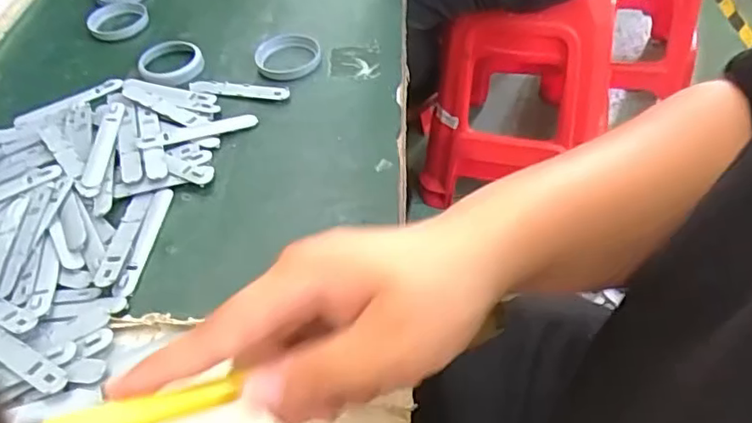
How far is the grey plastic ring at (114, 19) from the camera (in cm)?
61.7
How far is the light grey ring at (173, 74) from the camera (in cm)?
54.8
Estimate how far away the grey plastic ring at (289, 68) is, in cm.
54.2
